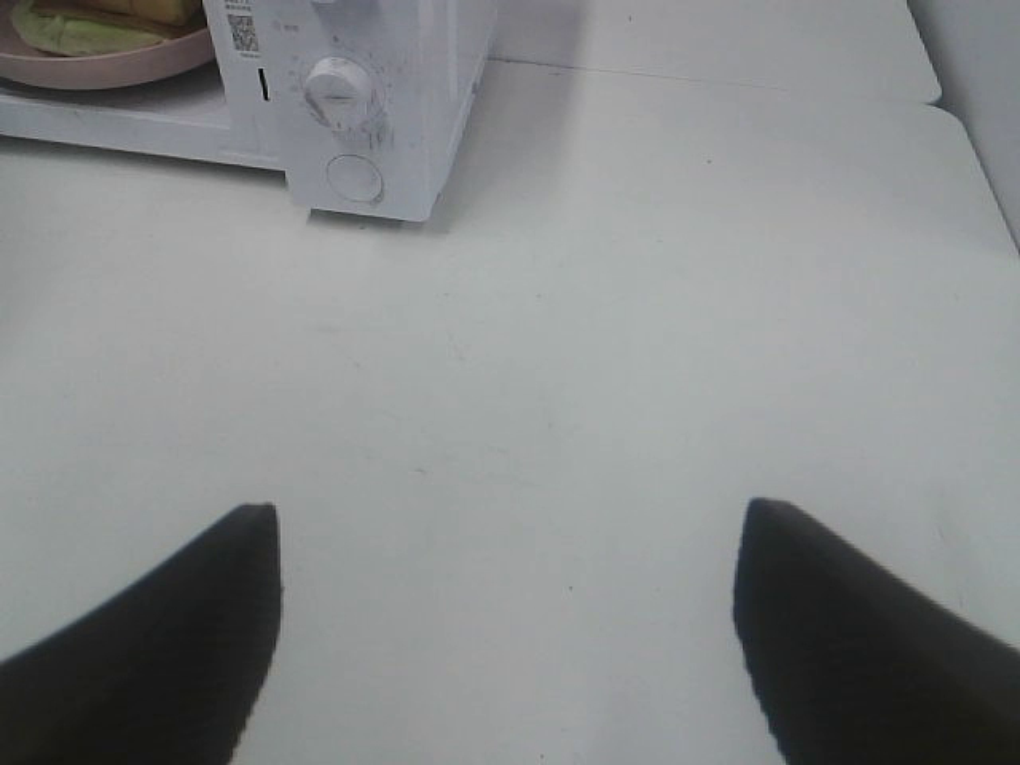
Prompt: Does moving the microwave located at column 341, row 94 to the image centre require increasing its x-coordinate?
Response: yes

Prompt: Turning the camera which way, right or left, would succeed in moving the round button located at column 356, row 179 toward the centre of the frame?
Response: left

